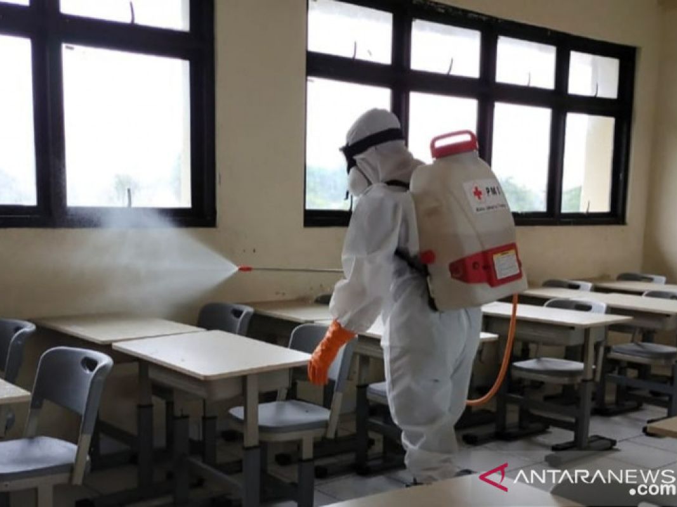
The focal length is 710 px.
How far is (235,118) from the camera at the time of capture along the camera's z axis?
3950mm

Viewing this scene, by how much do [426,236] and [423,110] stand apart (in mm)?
2461

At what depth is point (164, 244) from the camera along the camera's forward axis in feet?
12.3

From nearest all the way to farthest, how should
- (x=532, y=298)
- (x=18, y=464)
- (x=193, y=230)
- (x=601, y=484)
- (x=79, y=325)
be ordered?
(x=601, y=484)
(x=18, y=464)
(x=79, y=325)
(x=193, y=230)
(x=532, y=298)

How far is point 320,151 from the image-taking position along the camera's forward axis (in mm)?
4417

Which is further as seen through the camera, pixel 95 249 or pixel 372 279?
pixel 95 249

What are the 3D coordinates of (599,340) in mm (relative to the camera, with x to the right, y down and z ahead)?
(1477, 493, 4002)

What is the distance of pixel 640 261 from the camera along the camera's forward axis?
633 cm

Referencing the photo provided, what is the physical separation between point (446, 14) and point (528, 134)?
1.24 meters

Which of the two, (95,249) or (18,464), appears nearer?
(18,464)

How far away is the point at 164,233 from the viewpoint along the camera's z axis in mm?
3761

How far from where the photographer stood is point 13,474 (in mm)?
2167

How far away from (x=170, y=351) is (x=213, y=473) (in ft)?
1.75

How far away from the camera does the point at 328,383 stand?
311cm

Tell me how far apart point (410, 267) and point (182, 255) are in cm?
161

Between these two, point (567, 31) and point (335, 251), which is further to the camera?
point (567, 31)

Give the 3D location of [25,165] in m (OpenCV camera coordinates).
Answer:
(-1.51, -0.43, 3.40)

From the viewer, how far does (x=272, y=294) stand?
4.20 m

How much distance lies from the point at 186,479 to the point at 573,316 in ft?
7.41

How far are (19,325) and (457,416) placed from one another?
1869 millimetres

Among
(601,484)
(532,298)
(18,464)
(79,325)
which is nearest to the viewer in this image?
(601,484)

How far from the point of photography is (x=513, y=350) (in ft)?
15.8

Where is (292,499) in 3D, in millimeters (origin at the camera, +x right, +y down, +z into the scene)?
(-186, 991, 2841)
